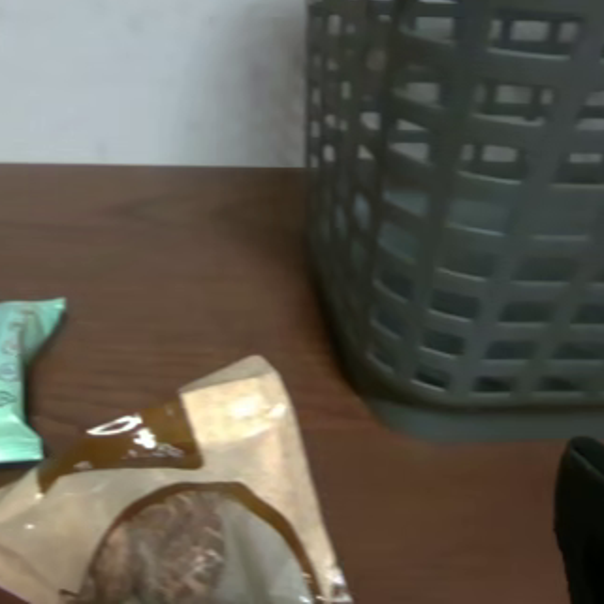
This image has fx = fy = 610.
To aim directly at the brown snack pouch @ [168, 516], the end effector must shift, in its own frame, down.
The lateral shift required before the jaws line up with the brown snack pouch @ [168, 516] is 1.6 cm left.
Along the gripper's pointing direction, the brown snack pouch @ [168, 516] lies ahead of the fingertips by 9.5 cm.
